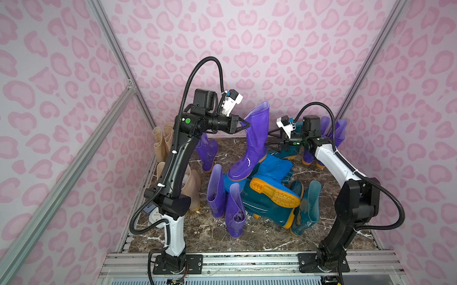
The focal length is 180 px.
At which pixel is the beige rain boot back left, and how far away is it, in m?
(159, 145), 0.838 m
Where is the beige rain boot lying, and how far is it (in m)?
(160, 165), 0.767 m
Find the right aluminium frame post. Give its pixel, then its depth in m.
(370, 65), 0.866 m
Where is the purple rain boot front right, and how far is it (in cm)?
(234, 205), 65.0 cm
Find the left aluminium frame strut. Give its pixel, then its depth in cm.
(91, 144), 66.3 cm
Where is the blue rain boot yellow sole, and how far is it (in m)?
(271, 171), 0.916 m
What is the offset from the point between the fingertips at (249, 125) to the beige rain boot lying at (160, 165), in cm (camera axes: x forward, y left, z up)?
9.1, 37.3, -15.9
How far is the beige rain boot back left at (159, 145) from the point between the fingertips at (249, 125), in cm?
44.4
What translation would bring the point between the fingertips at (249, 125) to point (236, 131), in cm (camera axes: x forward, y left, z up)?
-3.8, 4.6, -2.5
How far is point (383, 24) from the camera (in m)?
0.769
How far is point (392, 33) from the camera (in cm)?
76.1
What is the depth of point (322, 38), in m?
0.819
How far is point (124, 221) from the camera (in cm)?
90.7
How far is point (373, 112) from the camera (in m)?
0.884
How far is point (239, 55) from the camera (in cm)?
87.9
